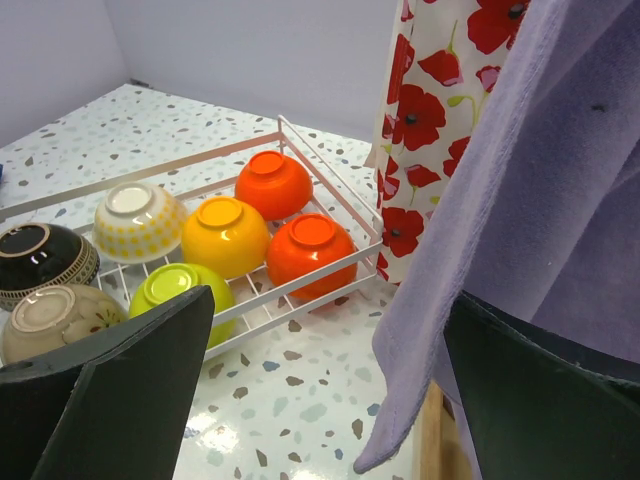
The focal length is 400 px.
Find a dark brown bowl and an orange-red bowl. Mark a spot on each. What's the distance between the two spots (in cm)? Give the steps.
Dark brown bowl: at (41, 254), depth ≈ 41.2 cm
Orange-red bowl: at (274, 184), depth ≈ 51.1 cm
Gap across the image ≈ 25.0 cm
Depth gap = 51.1 − 41.2 = 9.9 cm
Total distance = √(gap across the image² + depth gap²) = √(25.0² + 9.9²) = 26.9 cm
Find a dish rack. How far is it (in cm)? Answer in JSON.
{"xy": [261, 302], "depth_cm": 39.2}
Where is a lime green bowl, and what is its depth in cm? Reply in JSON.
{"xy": [172, 279], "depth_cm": 39.0}
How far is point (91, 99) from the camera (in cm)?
90.0
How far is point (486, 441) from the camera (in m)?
0.106
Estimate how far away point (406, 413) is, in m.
0.122
